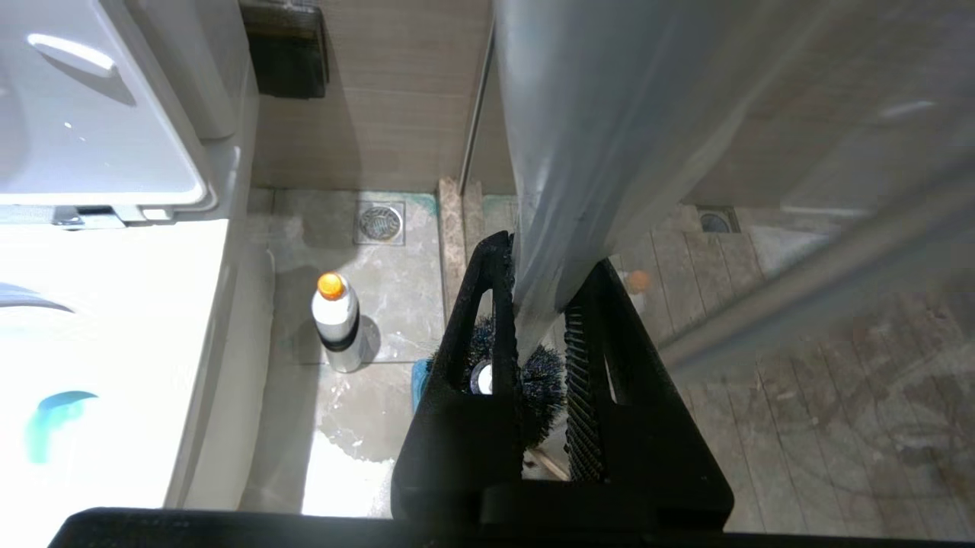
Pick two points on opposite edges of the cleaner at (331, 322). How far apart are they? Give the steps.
Physical size: about 6.1 cm
Edge pixels: (316, 324), (359, 320)
Size in the image = sqrt((359 - 316)^2 + (324 - 320)^2) = 43 px
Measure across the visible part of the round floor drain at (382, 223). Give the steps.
Physical size: about 8.5 cm
Edge pixels: (359, 223), (401, 223)
Size in the image = 401 - 359 = 42 px
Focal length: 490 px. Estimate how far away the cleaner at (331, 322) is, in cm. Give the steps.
Depth = focal length * physical size / size in the image = 490 * 6.1 / 43 = 69.5 cm
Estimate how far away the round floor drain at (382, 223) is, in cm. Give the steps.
Depth = focal length * physical size / size in the image = 490 * 8.5 / 42 = 99.2 cm
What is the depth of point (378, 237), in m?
0.982
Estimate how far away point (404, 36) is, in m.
0.674
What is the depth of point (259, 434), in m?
0.785
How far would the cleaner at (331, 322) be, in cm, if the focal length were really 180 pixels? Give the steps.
Depth = focal length * physical size / size in the image = 180 * 6.1 / 43 = 25.5 cm
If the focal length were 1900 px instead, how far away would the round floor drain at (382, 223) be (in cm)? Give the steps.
Depth = focal length * physical size / size in the image = 1900 * 8.5 / 42 = 384.5 cm
